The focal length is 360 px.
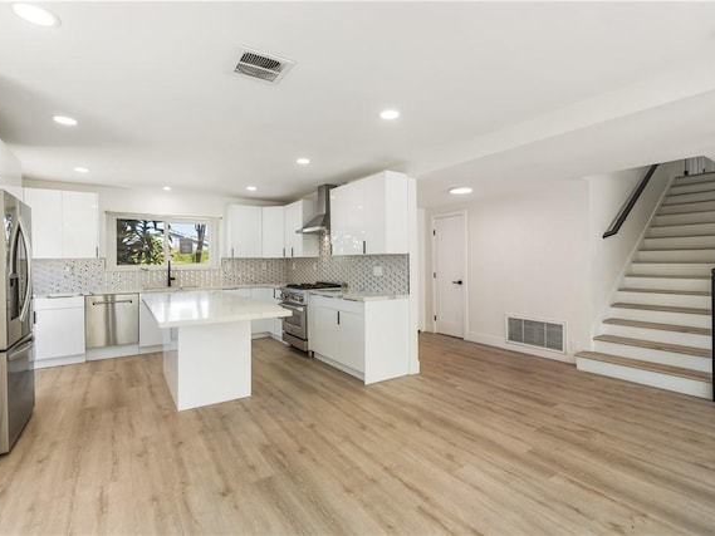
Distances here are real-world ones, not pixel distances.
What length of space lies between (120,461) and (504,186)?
4842 millimetres

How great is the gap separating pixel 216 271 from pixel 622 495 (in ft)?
19.0

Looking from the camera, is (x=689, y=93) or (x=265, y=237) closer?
(x=689, y=93)

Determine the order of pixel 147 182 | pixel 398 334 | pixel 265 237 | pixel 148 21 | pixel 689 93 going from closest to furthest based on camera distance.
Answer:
pixel 148 21 → pixel 689 93 → pixel 398 334 → pixel 147 182 → pixel 265 237

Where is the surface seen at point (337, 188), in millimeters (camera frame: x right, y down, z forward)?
(-267, -1007, 4586)

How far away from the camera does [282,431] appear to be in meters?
2.75

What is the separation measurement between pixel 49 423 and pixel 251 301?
6.30 feet

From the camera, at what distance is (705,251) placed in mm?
4920

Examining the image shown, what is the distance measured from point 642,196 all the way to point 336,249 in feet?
15.2

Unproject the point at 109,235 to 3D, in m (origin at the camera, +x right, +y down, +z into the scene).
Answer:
(-3.75, -0.49, 5.31)

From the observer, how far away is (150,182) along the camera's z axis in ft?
16.3

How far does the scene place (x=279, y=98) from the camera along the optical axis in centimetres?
249

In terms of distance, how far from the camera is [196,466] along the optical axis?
89.3 inches

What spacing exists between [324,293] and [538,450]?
2862 mm

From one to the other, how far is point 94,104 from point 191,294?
2658 mm

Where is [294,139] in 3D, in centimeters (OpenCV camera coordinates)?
(-59, -119, 333)

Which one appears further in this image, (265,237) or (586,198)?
(265,237)

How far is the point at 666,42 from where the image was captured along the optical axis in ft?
6.47

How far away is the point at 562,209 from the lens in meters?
4.82

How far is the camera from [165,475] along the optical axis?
2.16m

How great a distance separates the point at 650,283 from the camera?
4.95m

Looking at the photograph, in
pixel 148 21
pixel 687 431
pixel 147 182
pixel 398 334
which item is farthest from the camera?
pixel 147 182

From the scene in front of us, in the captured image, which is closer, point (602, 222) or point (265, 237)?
point (602, 222)
